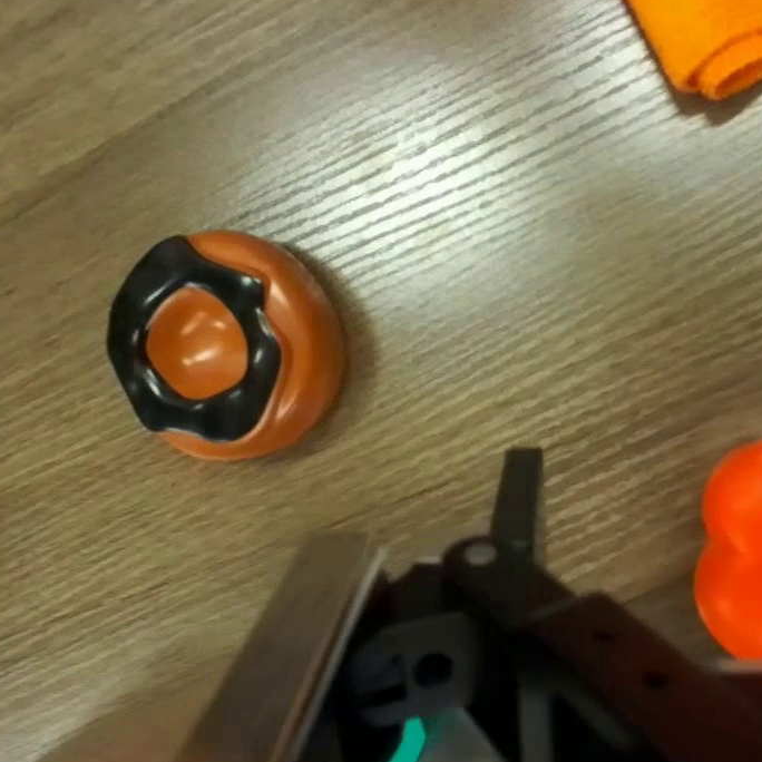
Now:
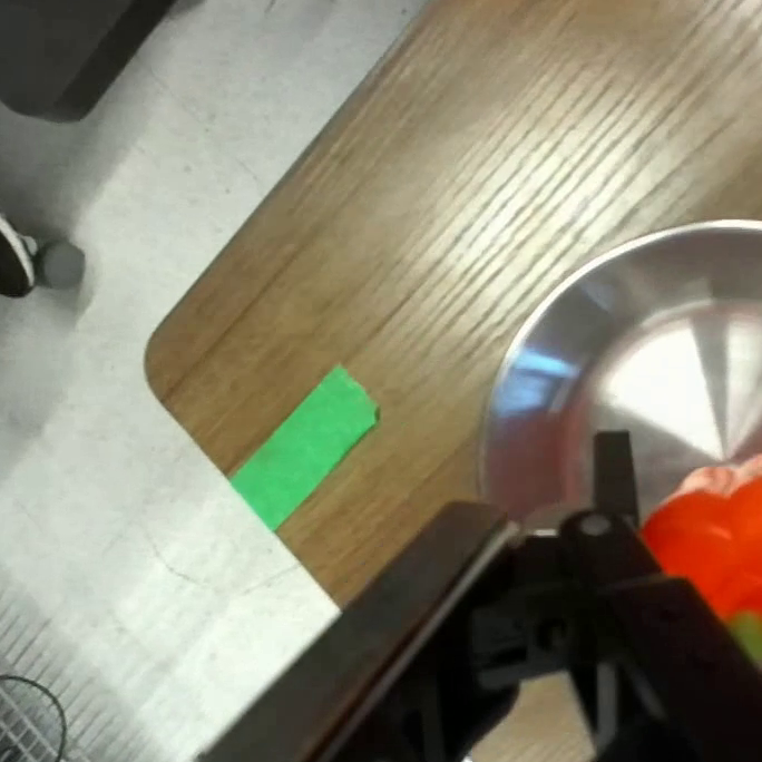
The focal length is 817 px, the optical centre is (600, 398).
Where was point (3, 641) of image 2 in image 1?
out of view
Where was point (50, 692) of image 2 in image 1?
out of view
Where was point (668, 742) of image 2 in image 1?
on the gripper
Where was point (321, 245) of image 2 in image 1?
out of view
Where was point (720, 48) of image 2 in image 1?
out of view
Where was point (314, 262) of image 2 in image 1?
out of view
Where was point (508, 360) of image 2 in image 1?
out of view
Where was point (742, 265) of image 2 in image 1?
out of view
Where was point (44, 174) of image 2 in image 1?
out of view
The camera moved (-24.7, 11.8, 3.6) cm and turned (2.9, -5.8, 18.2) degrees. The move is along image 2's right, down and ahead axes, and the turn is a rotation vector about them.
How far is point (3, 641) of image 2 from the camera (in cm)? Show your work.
In image 1: out of view, so can't triangulate
Depth by eye ≈ 123.0 cm
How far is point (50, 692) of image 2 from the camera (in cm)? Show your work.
In image 1: out of view, so can't triangulate
Depth by eye ≈ 121.5 cm
